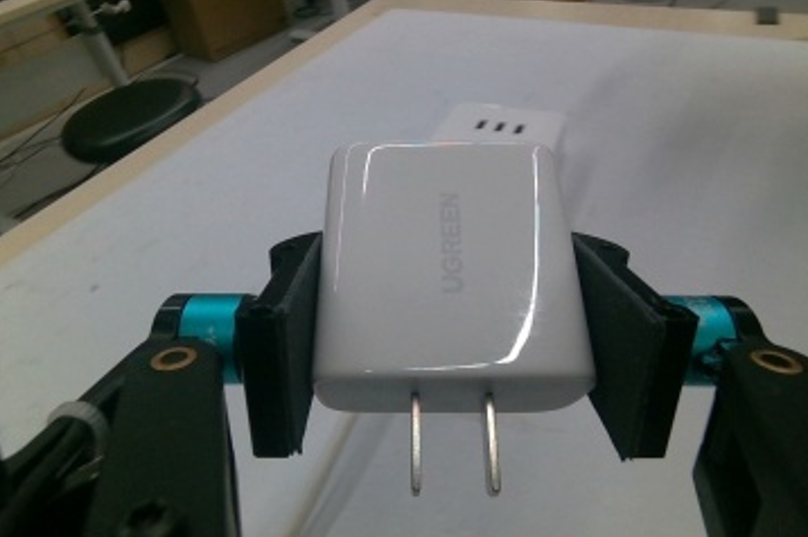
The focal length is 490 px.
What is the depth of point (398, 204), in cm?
10.0
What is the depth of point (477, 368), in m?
0.082
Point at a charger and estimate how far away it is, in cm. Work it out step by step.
Location: (454, 335)
Edge pixels: (319, 318), (583, 318)
Size in pixels = 583 - 319 = 264 px
Actual size ≈ 4.8 cm
Depth = focal length * actual size / size in pixels = 490 * 4.8 / 264 = 8.9 cm
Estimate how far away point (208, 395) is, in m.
0.062
